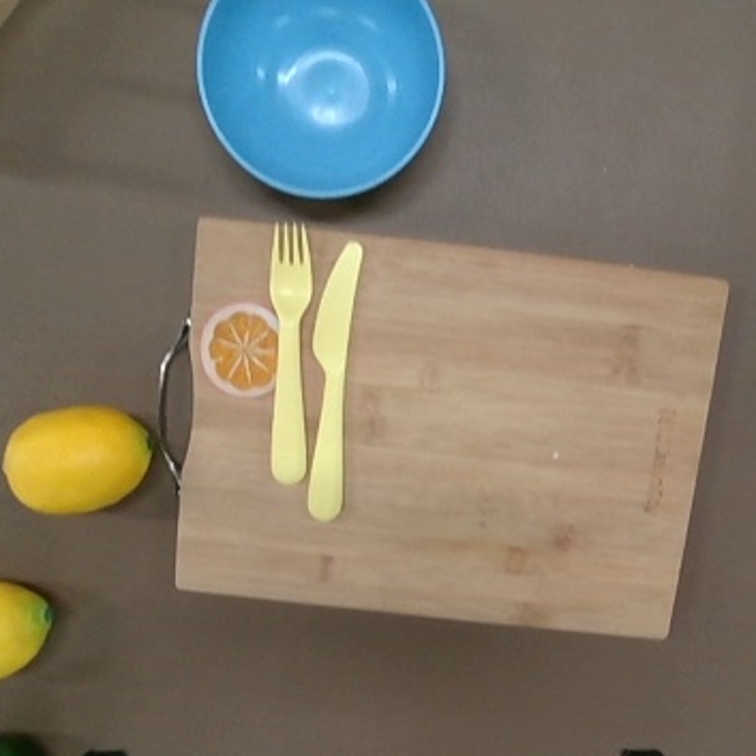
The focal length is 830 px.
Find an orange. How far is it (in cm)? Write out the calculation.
Pixel: (238, 350)
Edges: (239, 303), (239, 395)
Size in pixels = 395 - 303 = 92 px
Actual size ~ 5.7 cm
Depth = focal length * actual size / size in pixels = 830 * 5.7 / 92 = 51.4 cm
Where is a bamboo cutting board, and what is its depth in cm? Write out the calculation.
Pixel: (530, 392)
Edges: (194, 402), (698, 459)
Size in pixels = sqrt((698 - 194)**2 + (459 - 402)**2) = 507 px
Actual size ~ 32.4 cm
Depth = focal length * actual size / size in pixels = 830 * 32.4 / 507 = 53.0 cm
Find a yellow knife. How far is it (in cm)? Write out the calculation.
Pixel: (339, 296)
Edges: (320, 519), (340, 254)
Size in pixels = sqrt((340 - 320)**2 + (519 - 254)**2) = 266 px
Actual size ~ 16.6 cm
Depth = focal length * actual size / size in pixels = 830 * 16.6 / 266 = 51.8 cm
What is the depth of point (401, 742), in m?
0.579
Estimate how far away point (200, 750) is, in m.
0.577
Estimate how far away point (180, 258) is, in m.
0.516
